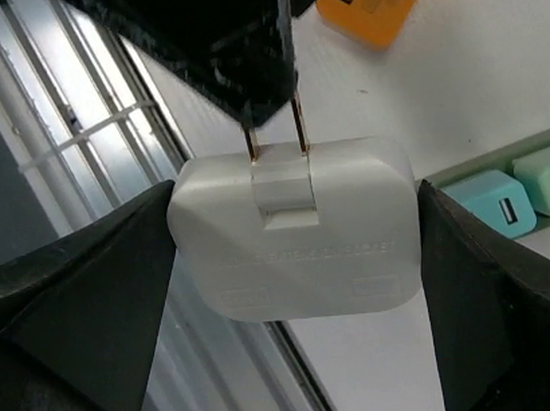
> Seen through the front of a slide of this image, which side holds the green power strip, right or left?
right
> Which way must the camera pan, left or right, for the green power strip to arrive at the middle of the frame?
right
